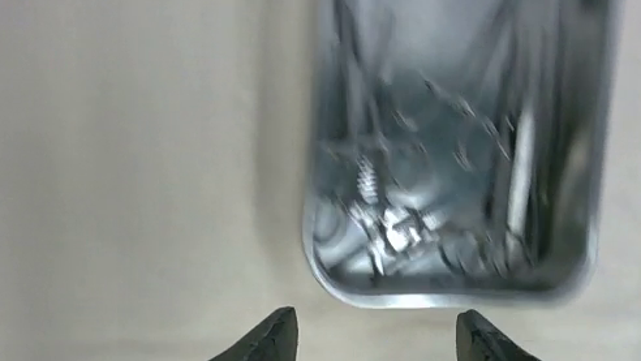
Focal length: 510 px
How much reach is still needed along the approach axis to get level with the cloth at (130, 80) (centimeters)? Around 13.0 cm to go.
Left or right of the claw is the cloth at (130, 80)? The cloth at (130, 80)? left.
